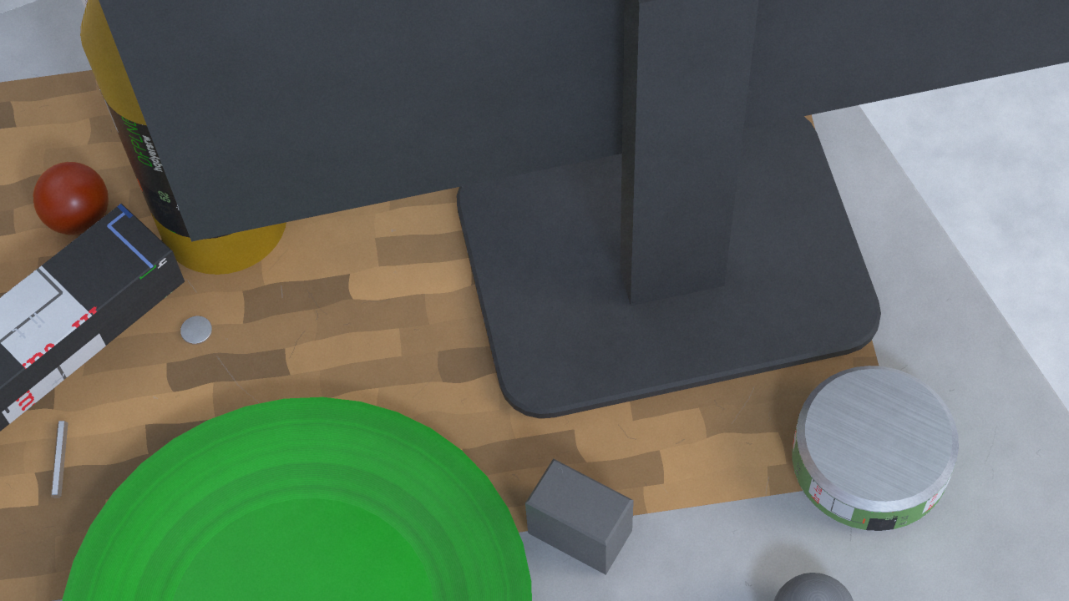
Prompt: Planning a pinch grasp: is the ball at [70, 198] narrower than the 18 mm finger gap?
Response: no

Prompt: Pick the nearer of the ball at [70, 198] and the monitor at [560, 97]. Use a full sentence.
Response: Looking at the ball at [70, 198] and the monitor at [560, 97], what sits nearer the lens is the monitor.

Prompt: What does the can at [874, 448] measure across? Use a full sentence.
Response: A grasp on the can at [874, 448] requires a jaw opening of about 84 mm.

